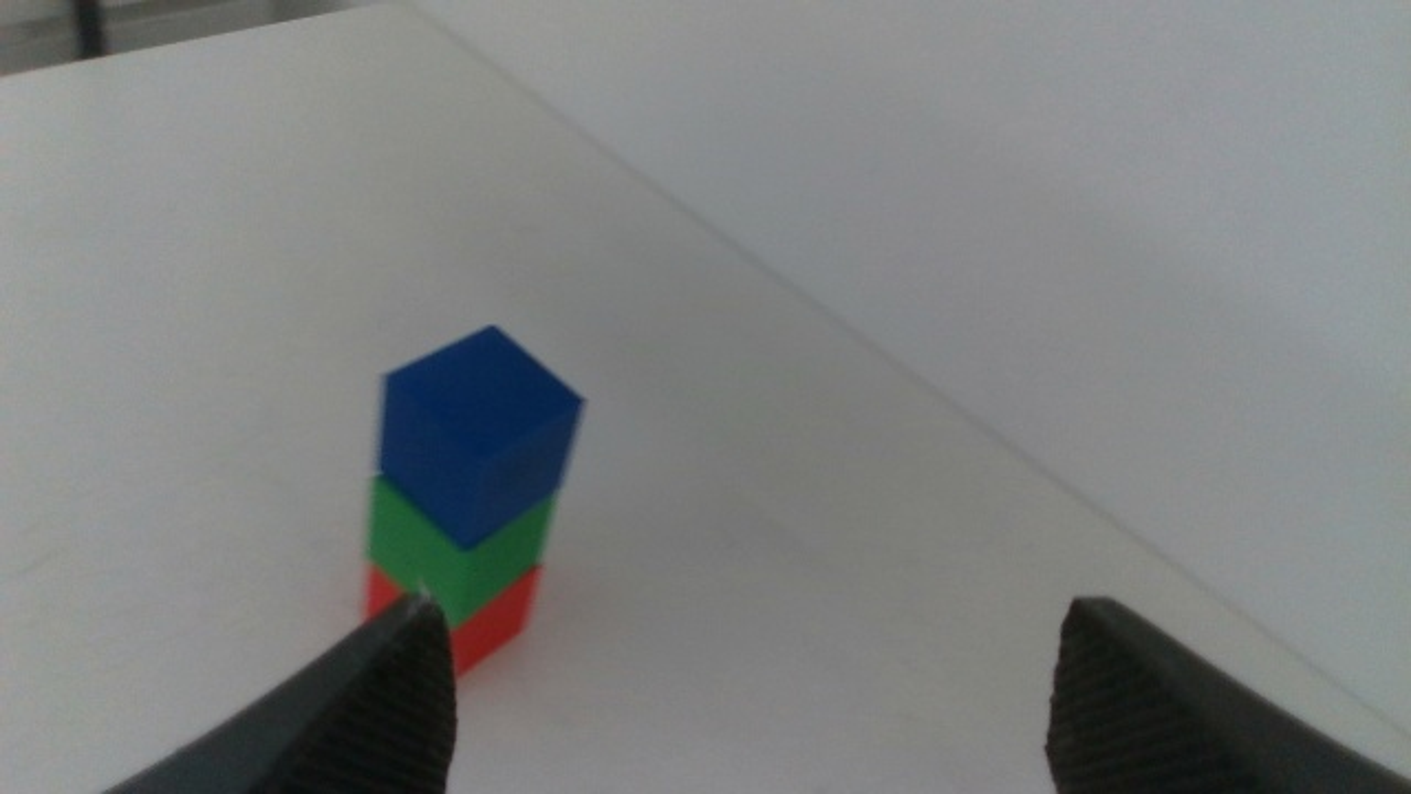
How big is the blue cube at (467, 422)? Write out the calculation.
Physical size ≈ 7.3 cm
Endpoints: (407, 364), (545, 497)
Size in pixels = sqrt((545 - 407)^2 + (497 - 364)^2) = 192 px
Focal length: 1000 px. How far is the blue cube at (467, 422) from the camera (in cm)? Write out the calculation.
Depth = focal length * physical size / size in pixels = 1000 * 7.3 / 192 = 38.0 cm
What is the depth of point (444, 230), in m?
0.628
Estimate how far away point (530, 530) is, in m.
0.401
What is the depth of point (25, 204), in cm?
55.5
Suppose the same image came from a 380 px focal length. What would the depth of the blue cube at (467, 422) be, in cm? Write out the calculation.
Depth = focal length * physical size / size in pixels = 380 * 7.3 / 192 = 14.4 cm
